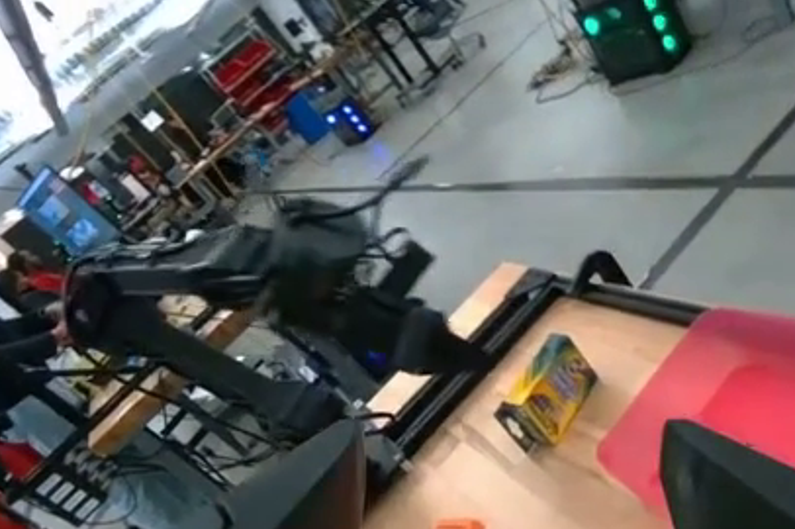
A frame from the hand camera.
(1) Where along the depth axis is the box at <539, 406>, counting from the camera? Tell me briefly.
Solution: Around 0.660 metres.
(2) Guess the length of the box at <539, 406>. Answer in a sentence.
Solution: I'd put the box at <539, 406> at 0.118 metres.
